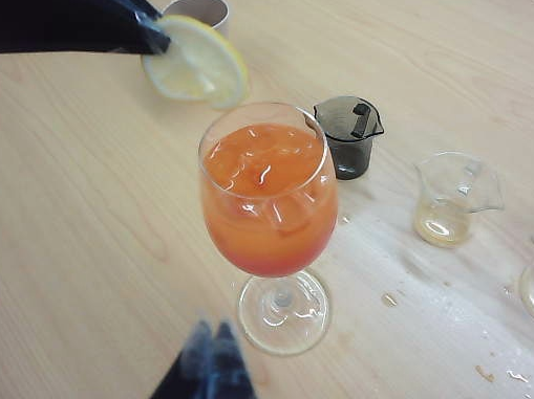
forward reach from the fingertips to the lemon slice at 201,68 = 13.8 cm
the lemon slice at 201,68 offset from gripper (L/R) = left 2.0 cm
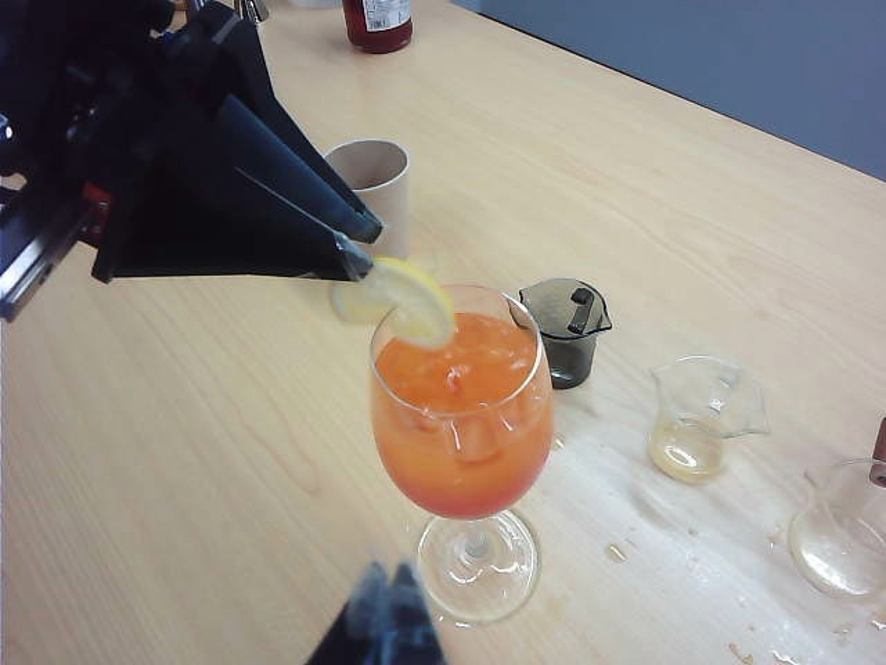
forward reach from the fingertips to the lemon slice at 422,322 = 14.6 cm
